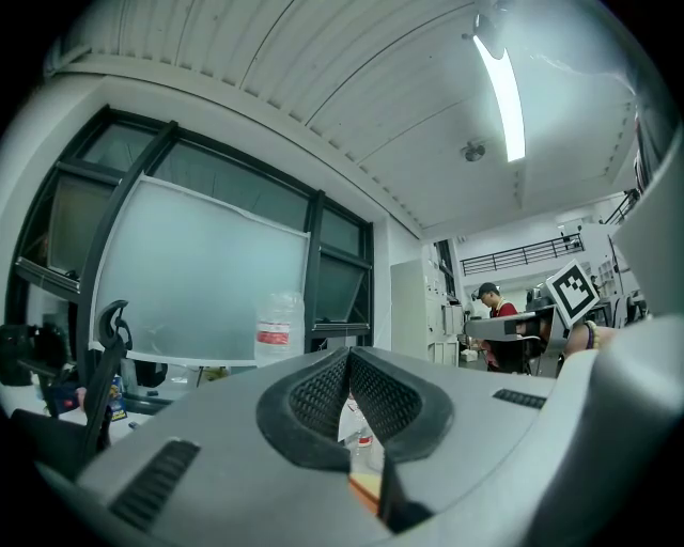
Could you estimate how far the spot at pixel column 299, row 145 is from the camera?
4.2 feet.
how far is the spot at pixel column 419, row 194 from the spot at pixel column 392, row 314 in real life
5.7 feet.
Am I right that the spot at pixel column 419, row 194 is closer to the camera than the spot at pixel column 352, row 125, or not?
No.
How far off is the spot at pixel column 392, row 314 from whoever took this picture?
6.0 feet.
